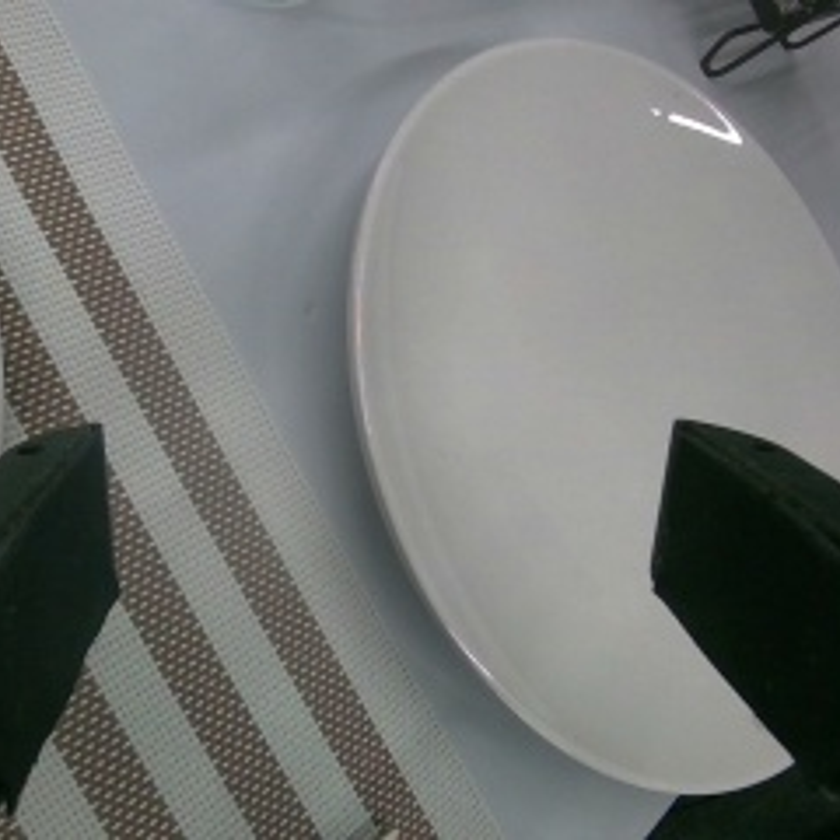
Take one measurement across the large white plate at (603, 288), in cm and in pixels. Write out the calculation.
True size ≈ 19.7 cm
Opposite edges: (499, 49), (744, 782)
Size in the image = √((744 - 499)² + (782 - 49)²) = 773 px
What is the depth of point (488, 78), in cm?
19.8
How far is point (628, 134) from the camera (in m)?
0.232
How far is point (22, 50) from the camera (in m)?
0.163
